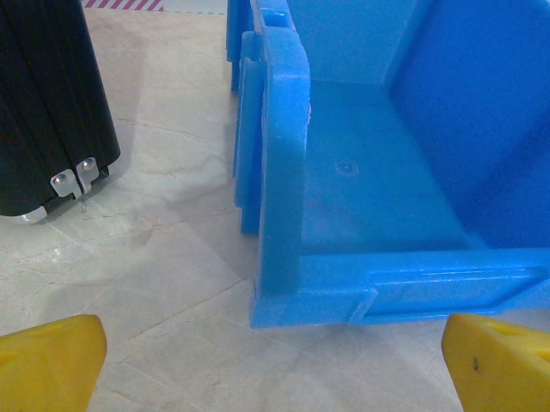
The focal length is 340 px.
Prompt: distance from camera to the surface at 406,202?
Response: 21.9 cm

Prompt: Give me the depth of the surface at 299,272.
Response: 11.1 cm

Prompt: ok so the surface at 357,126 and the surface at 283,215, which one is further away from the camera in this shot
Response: the surface at 357,126

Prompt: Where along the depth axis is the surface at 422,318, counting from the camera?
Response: 14.3 cm

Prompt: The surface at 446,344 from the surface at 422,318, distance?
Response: 5.4 cm

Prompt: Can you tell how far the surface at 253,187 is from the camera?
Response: 14.9 cm

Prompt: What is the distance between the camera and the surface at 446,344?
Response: 9.2 cm

